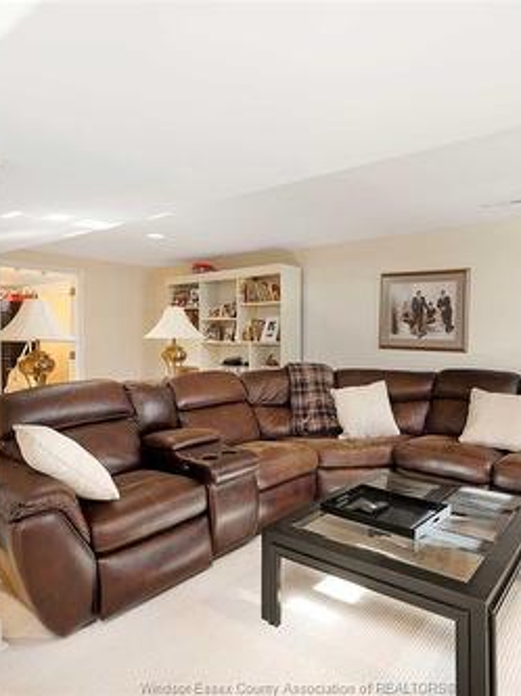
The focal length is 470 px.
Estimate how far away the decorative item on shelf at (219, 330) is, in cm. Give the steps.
Edges: (202, 330), (235, 330)
Real span ≈ 38.3 cm
Apparent span = 235 - 202 = 33 px
Distance = focal length * real span / apparent span = 470 * 38.3 / 33 = 545.5 cm
